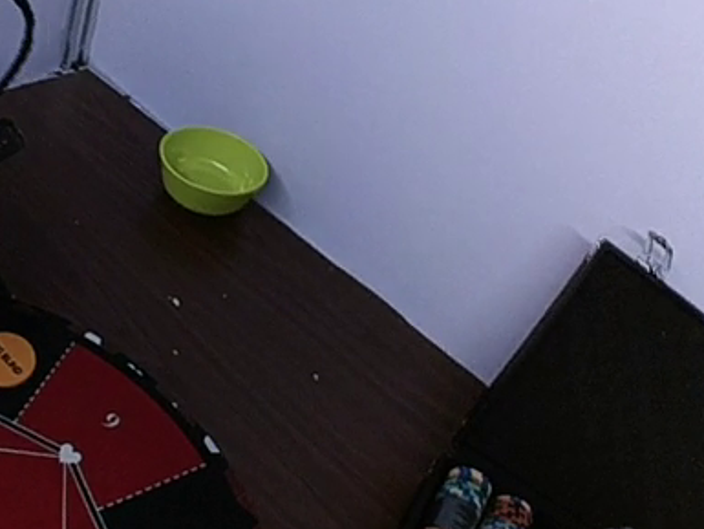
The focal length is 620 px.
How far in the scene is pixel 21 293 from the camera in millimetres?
460

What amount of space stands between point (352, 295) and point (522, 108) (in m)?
0.250

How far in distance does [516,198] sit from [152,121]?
43.4cm

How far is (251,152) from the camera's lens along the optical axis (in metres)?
0.646

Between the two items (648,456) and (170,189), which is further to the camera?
(170,189)

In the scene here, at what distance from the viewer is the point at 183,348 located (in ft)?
1.624

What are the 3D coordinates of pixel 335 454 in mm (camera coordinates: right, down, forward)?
(-12, 152, 482)

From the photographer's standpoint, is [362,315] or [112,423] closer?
[112,423]

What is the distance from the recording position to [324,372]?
538mm

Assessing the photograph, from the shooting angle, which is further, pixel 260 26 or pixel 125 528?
pixel 260 26

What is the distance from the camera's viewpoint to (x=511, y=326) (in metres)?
0.584

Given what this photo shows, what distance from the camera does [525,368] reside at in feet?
1.533

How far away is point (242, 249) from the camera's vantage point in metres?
0.607

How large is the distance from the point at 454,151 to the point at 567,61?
132 mm

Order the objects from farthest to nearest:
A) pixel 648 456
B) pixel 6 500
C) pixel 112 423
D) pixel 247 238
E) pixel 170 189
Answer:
1. pixel 247 238
2. pixel 170 189
3. pixel 648 456
4. pixel 112 423
5. pixel 6 500

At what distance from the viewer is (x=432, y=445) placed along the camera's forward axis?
528 millimetres

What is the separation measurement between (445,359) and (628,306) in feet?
0.724

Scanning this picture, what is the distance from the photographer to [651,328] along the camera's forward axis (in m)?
0.434

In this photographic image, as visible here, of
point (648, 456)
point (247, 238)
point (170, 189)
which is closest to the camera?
point (648, 456)

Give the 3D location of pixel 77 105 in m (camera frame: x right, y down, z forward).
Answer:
(-0.323, -0.187, 0.668)

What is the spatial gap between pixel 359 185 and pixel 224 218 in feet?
0.471

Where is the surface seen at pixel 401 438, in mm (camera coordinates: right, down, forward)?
(43, 149, 520)

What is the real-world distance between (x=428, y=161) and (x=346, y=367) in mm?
202
